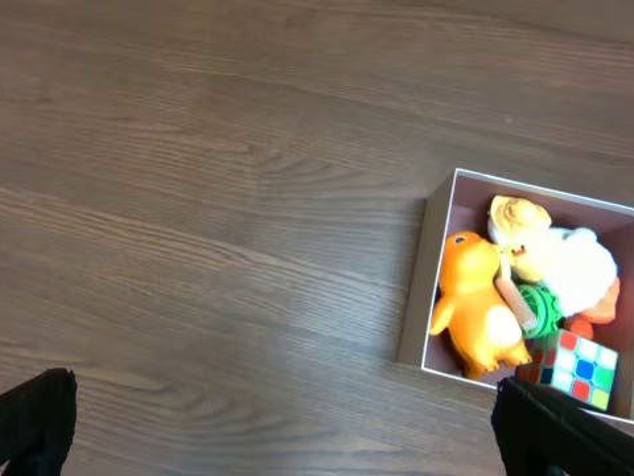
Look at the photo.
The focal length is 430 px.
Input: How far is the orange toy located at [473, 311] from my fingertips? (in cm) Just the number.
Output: 35.9
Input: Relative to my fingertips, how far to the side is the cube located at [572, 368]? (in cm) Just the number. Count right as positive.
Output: 26.4
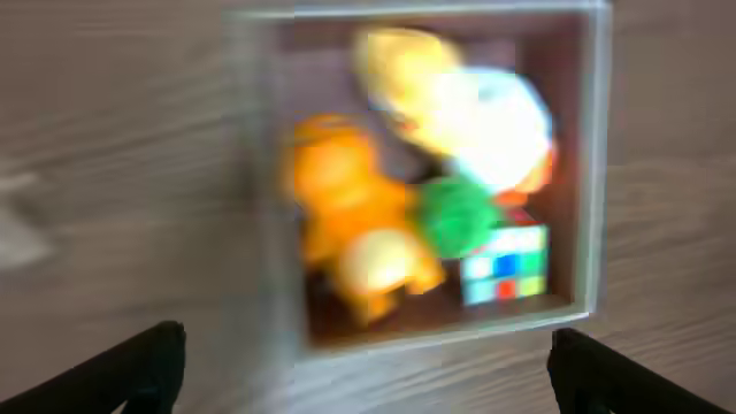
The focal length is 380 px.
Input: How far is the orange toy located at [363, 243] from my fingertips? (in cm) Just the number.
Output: 15.0
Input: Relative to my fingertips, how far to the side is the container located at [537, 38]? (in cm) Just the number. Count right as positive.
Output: 11.6
